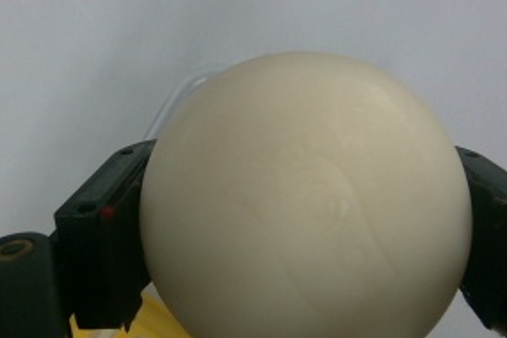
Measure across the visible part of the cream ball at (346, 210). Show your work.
Real size ≈ 6.5 cm
Opposite edges: (141, 210), (470, 210)
Size in pixels = 470 - 141 = 329 px
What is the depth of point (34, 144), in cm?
19.1
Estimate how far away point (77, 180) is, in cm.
18.9
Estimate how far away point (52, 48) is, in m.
0.191
